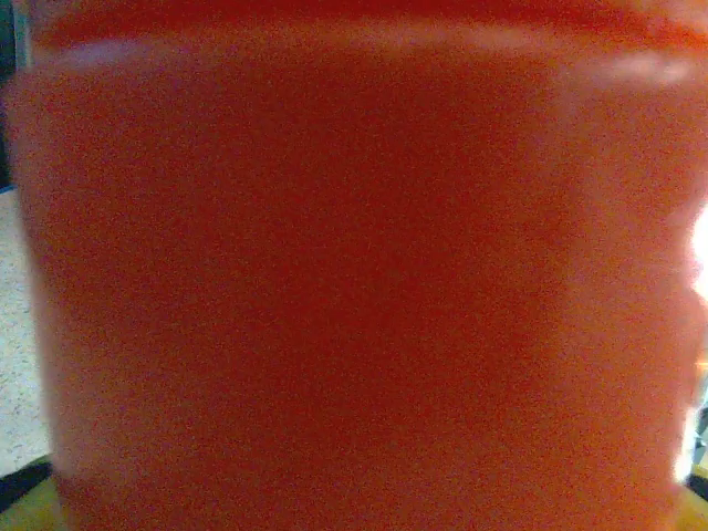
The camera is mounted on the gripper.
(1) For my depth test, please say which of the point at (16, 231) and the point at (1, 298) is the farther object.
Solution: the point at (16, 231)
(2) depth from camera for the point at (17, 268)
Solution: 0.458 metres
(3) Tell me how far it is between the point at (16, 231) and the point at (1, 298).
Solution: 0.137 metres
